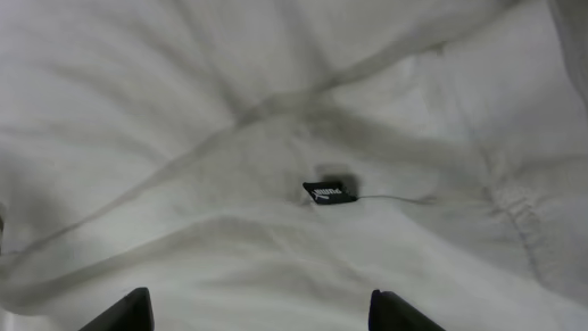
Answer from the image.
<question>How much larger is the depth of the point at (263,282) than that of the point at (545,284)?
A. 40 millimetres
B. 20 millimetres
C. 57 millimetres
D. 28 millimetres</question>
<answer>C</answer>
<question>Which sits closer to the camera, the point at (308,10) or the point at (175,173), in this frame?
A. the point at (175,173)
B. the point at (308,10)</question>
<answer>B</answer>
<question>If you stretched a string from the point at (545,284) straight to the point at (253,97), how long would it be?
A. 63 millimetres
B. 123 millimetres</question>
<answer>B</answer>
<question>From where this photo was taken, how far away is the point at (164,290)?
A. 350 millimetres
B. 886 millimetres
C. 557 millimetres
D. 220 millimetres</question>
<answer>D</answer>
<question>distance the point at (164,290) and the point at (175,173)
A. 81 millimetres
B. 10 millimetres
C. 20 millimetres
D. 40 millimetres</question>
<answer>A</answer>
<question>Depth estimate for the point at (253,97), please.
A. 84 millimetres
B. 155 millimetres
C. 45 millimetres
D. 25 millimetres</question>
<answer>B</answer>
